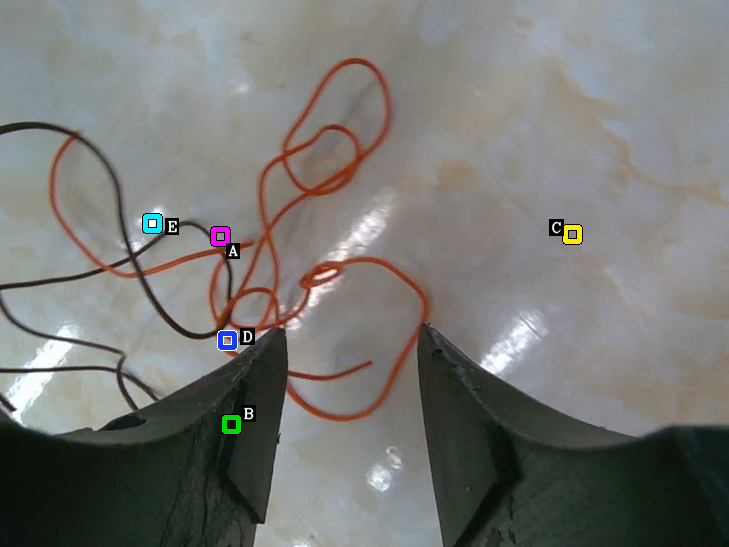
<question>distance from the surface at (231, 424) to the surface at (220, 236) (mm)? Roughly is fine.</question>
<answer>113</answer>
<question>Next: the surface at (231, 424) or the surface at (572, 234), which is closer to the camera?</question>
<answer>surface at (231, 424)</answer>
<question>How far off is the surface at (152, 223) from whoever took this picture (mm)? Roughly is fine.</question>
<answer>183</answer>
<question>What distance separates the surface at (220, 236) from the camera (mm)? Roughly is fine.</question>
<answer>180</answer>
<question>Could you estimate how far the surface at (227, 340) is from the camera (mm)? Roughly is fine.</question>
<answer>184</answer>
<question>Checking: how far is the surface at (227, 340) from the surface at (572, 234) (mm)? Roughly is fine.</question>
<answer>141</answer>
